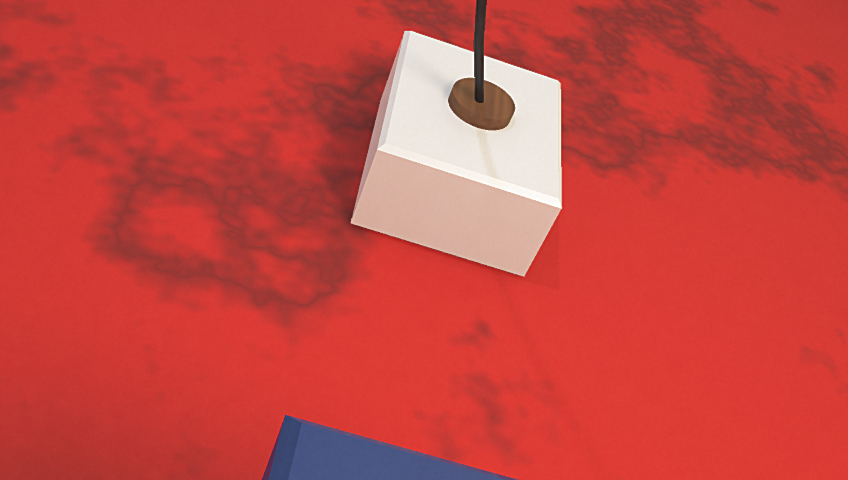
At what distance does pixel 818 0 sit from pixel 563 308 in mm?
401

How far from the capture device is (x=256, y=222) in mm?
334

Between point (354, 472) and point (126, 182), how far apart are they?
239 mm

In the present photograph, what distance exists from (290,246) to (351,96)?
9.6cm

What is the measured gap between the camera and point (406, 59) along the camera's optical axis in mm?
364

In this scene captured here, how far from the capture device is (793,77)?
54.7cm

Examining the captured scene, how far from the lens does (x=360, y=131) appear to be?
388 millimetres

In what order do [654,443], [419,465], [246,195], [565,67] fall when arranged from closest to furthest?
[419,465]
[654,443]
[246,195]
[565,67]

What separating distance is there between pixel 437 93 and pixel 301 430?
25.2cm

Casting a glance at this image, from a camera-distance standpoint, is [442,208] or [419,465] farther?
[442,208]

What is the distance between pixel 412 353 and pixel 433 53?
0.12m

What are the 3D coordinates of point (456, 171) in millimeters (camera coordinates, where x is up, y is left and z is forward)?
(23, -11, 326)

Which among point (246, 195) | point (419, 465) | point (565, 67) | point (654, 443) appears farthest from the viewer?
point (565, 67)

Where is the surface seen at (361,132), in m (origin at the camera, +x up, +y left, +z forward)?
(0.042, 0.025, 0.388)

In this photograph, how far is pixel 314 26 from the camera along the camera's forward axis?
0.43m

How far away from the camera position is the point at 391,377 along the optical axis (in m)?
0.30

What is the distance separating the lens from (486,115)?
0.34 m

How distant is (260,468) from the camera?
0.27 meters

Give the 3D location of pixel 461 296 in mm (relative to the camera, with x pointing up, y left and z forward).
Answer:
(-20, -13, 339)

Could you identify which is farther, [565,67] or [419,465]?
[565,67]

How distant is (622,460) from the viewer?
30.9cm

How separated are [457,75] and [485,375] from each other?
0.12 m

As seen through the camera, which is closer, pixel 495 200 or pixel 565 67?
pixel 495 200
